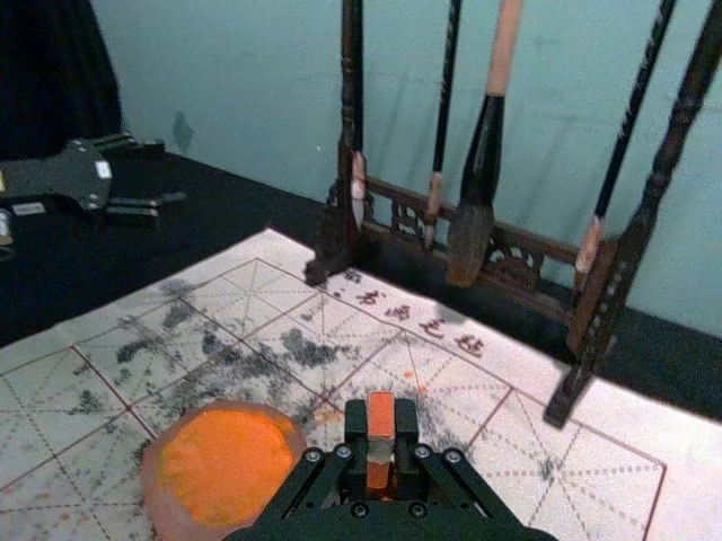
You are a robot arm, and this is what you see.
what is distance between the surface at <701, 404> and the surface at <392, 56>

Measured in 3D, the distance from the surface at <701, 404> to the surface at <392, 56> is 42.0 centimeters.

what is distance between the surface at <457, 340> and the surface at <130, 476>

Measured in 3D, the distance from the surface at <457, 340> to the surface at <130, 476> is 25.5 centimeters.

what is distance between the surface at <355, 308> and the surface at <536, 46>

Measured in 3D, the distance from the surface at <355, 308> to the surface at <536, 46> is 28.1 centimeters.

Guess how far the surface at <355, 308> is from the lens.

The camera is separated from the surface at <355, 308> by 41.5 centimeters.

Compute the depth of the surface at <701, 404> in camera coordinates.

The z-distance from the camera to the surface at <701, 404> is 31.4 centimeters.

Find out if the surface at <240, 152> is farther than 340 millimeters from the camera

Yes.

